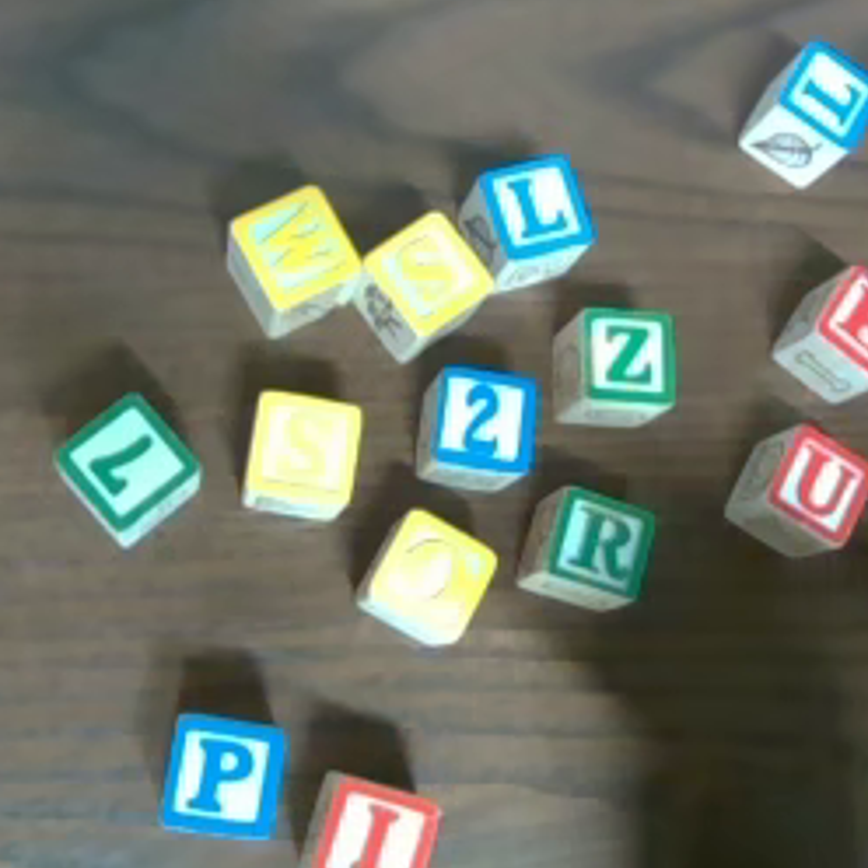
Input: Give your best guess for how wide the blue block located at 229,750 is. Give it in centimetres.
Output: 3 cm.
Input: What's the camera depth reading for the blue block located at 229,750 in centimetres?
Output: 31 cm.
